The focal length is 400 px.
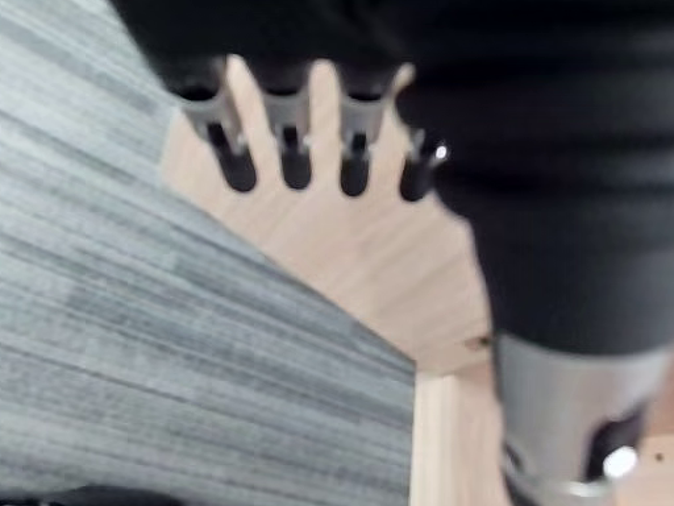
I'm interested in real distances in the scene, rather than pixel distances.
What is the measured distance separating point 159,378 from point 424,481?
330mm

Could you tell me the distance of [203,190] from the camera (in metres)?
0.424

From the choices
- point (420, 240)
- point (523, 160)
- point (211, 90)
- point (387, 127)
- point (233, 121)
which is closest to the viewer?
point (523, 160)

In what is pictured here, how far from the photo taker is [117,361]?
0.382 m

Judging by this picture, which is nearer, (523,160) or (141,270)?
(523,160)

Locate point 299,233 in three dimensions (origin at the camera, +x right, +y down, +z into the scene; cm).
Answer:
(-3.9, -2.0, 41.6)

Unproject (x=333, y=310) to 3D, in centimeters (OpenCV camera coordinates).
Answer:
(-0.5, 7.8, 54.1)

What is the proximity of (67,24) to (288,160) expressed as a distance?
577mm

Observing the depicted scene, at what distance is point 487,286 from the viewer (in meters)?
0.048

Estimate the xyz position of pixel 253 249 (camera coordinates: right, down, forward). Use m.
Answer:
(-0.109, -0.004, 0.521)

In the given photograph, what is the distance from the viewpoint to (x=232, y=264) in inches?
19.50

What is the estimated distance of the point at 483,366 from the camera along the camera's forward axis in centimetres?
48.2

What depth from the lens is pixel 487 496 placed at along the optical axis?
1.475ft

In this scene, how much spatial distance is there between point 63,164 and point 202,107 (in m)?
0.438

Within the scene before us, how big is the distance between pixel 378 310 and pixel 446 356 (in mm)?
108

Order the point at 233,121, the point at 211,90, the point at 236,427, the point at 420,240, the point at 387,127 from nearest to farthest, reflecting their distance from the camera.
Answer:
the point at 211,90 < the point at 233,121 < the point at 387,127 < the point at 420,240 < the point at 236,427

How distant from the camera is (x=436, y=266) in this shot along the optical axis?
380mm

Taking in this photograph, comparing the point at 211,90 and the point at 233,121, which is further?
the point at 233,121

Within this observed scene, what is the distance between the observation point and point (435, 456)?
473 millimetres

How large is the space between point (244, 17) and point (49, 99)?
0.547 meters

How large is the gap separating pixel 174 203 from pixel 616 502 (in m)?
0.748

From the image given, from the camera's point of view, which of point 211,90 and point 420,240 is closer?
point 211,90

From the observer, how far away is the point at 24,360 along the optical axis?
0.347 m
